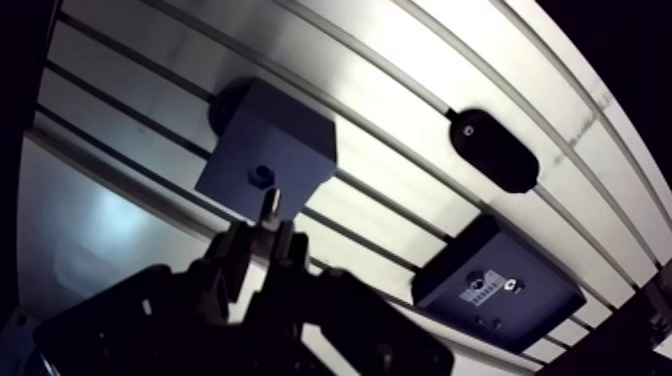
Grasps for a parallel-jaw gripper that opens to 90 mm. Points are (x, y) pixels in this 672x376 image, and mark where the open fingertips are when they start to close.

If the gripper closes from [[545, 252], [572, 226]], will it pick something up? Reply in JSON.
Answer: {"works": false, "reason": "finger_hits_object"}

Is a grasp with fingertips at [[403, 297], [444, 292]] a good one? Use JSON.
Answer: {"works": true}

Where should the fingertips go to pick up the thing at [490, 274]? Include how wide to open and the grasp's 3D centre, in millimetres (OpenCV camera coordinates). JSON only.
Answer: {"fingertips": [[518, 262], [545, 236]], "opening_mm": 43, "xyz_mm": [220, 56, 378]}

